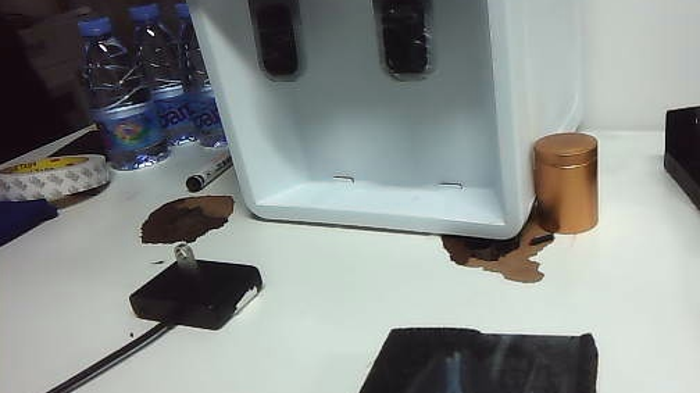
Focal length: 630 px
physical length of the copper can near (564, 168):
0.07 meters
